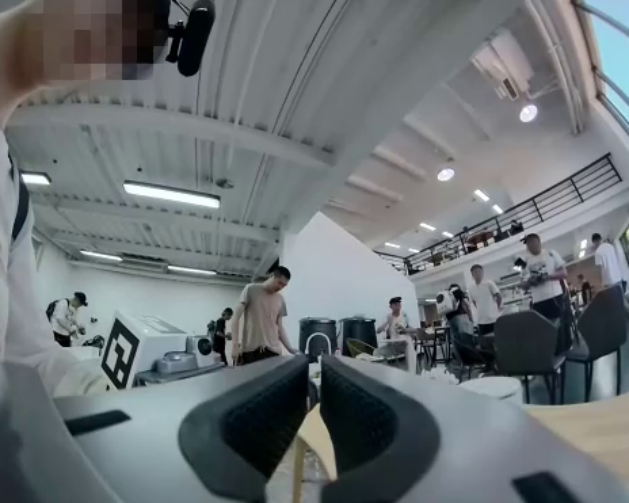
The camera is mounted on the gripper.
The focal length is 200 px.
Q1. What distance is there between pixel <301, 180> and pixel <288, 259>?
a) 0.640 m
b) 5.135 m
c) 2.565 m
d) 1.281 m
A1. d)

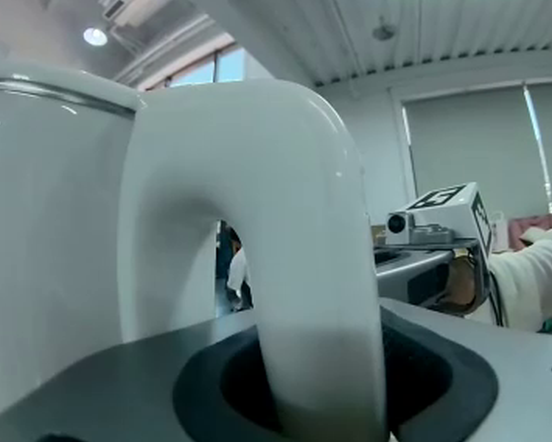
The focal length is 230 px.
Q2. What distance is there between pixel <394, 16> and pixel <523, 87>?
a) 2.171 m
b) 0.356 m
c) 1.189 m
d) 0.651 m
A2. a)

